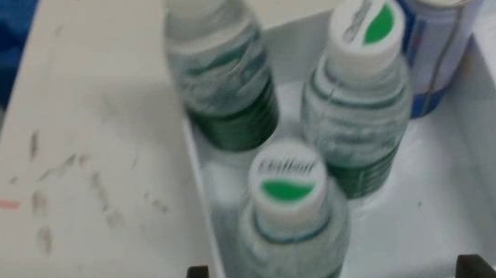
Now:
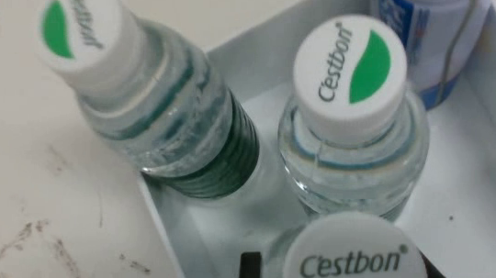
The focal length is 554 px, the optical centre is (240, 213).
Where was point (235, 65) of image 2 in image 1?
[272, 51]
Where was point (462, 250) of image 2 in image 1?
[424, 231]
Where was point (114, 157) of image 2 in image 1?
[154, 115]
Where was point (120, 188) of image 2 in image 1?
[155, 140]
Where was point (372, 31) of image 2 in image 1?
[385, 3]
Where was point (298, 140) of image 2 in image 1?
[320, 81]
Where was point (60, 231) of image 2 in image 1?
[98, 166]
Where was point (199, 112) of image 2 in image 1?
[248, 60]
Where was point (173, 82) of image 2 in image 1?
[237, 29]
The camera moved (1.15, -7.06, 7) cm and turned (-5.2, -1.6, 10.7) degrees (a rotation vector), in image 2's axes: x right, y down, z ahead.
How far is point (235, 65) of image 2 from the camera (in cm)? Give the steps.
In image 1: (272, 51)
Lens distortion: small
Corrected for the turn = (272, 51) rotated by (5.2, 1.6, -10.7) degrees = (252, -10)
Shift in y = -10 - 65 = -75 px
Pixels from centre = -10 - 213 = -223 px
Depth = (focal length * move down - pixels from centre * move ahead) / shift = (554 * (-7.06) - (-223) * 7) / (-75) = (-3911.24 - (-1561)) / (-75) = -2350.24 / (-75) = 31.3 cm
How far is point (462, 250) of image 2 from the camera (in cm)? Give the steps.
In image 1: (424, 231)
Lens distortion: small
Corrected for the turn = (424, 231) rotated by (5.2, 1.6, -10.7) degrees = (437, 144)
Shift in y = 144 - 250 = -106 px
Pixels from centre = 144 - 213 = -69 px
Depth = (focal length * move down - pixels from centre * move ahead) / shift = (554 * (-7.06) - (-69) * 7) / (-106) = (-3911.24 - (-483)) / (-106) = -3428.24 / (-106) = 32.3 cm
